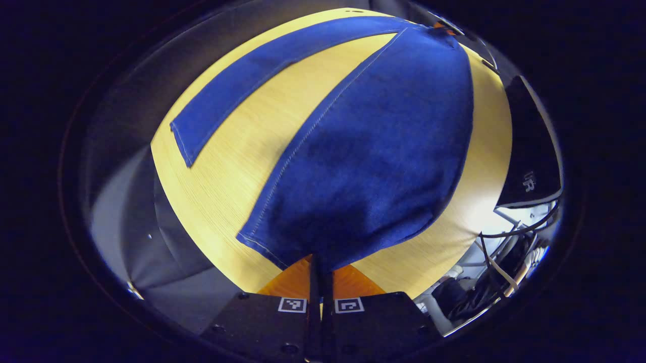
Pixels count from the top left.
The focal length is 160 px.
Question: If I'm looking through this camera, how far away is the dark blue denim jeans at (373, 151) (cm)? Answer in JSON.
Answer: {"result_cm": 15.4}

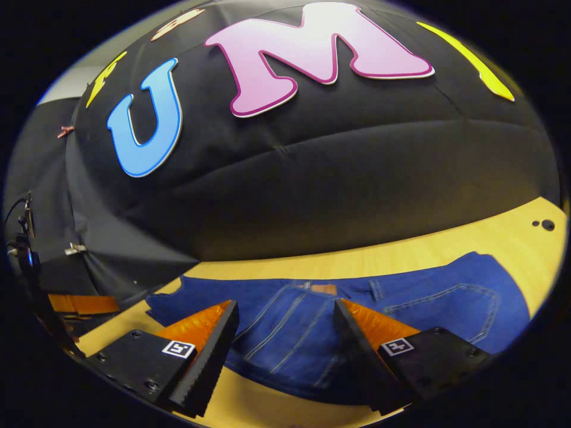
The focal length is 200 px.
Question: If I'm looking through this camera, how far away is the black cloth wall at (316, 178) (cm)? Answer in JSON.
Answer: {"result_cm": 31.3}

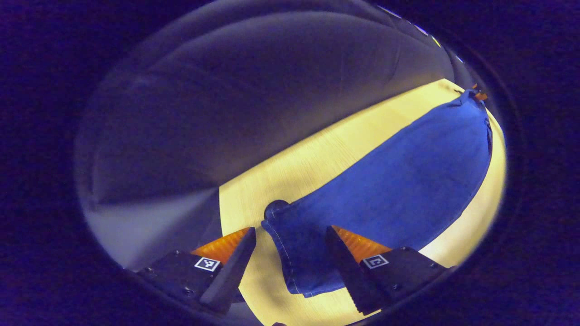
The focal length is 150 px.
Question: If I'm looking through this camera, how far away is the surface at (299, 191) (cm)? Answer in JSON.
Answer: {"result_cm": 24.1}

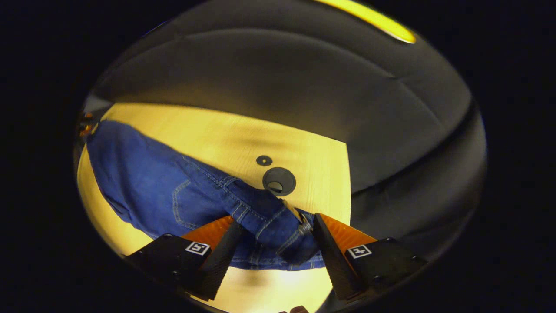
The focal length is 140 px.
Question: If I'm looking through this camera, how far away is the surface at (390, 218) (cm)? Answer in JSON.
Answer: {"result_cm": 41.1}

